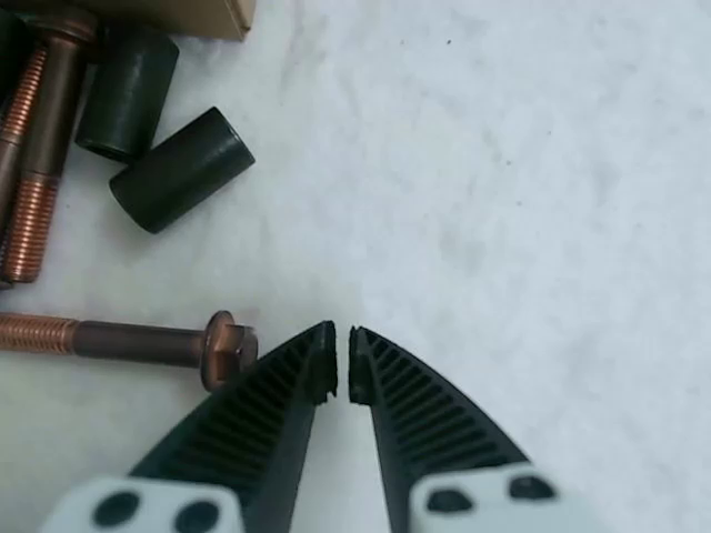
Estimate how far from the lens the point at (359,79) is.
1) 606 mm
2) 146 mm
3) 298 mm
-> 2) 146 mm
Give the depth of the point at (530,323) relative to the camera.
1) 140 mm
2) 418 mm
3) 723 mm
4) 242 mm
-> 1) 140 mm
What distance separates the point at (426,248) from the camera?
1) 17 mm
2) 34 mm
3) 141 mm
4) 70 mm
-> 3) 141 mm
